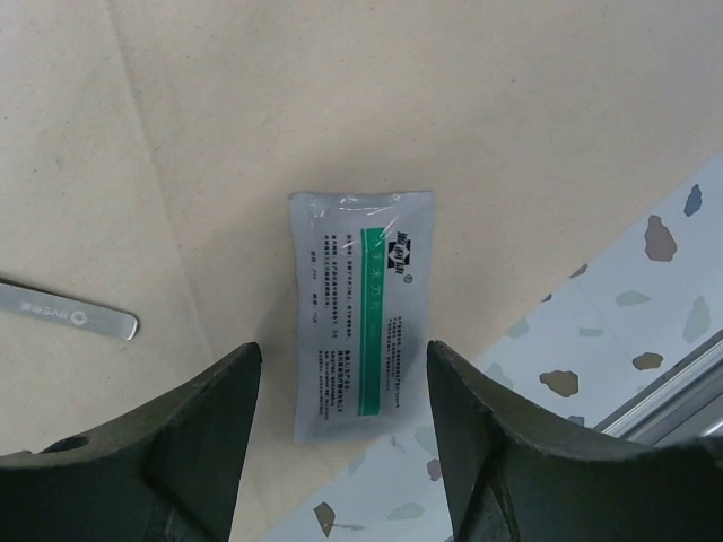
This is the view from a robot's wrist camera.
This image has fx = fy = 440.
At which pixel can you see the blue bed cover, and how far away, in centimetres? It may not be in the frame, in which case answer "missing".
missing
